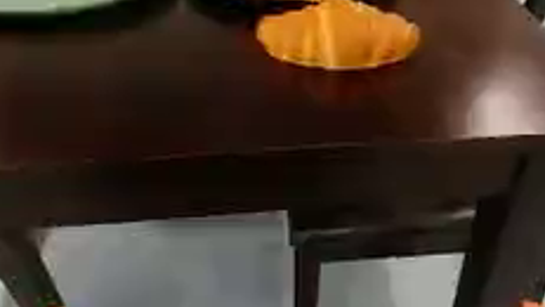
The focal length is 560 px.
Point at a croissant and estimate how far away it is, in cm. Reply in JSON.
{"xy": [343, 31], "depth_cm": 47.3}
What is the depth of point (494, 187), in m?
0.48
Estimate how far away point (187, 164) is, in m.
0.40
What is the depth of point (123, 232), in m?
1.34
